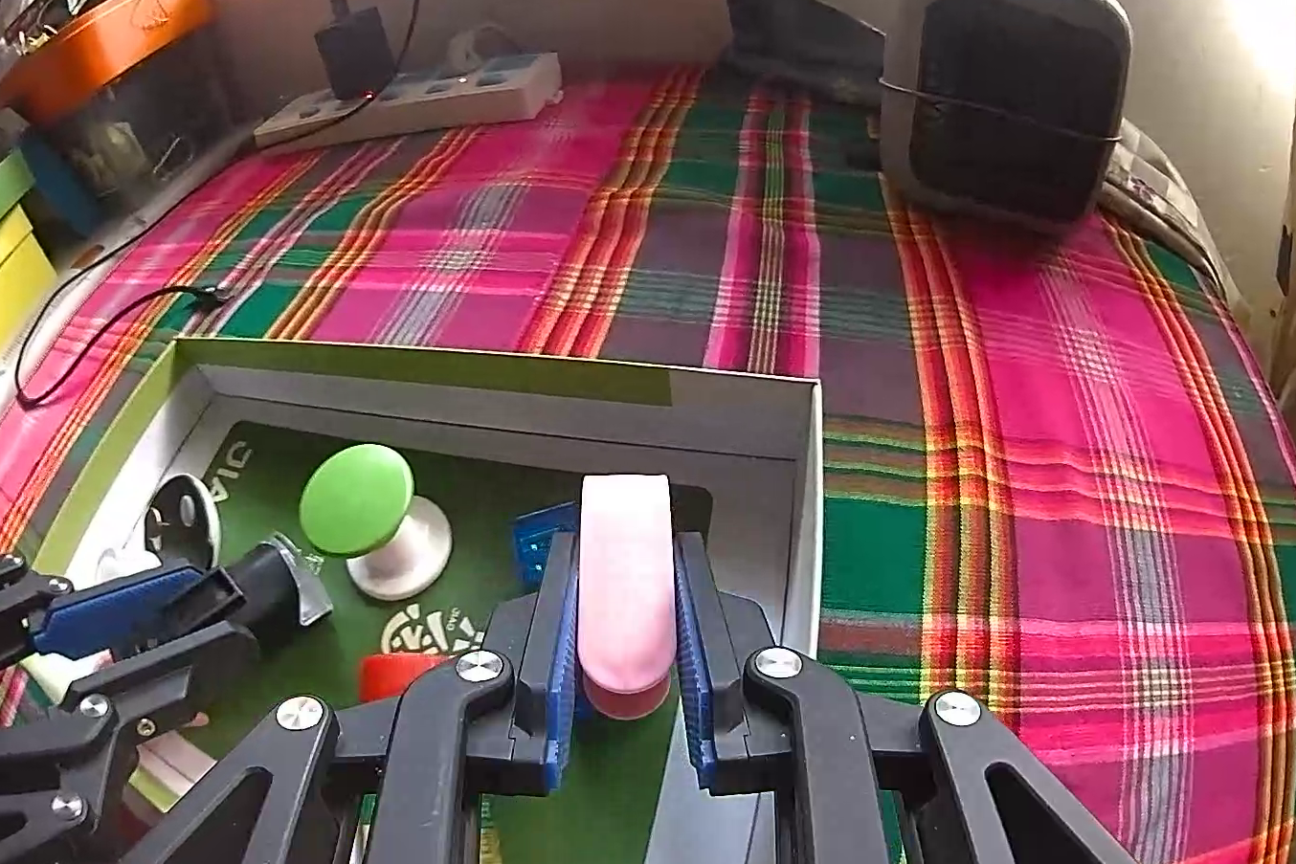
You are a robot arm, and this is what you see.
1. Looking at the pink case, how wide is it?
0.017 m
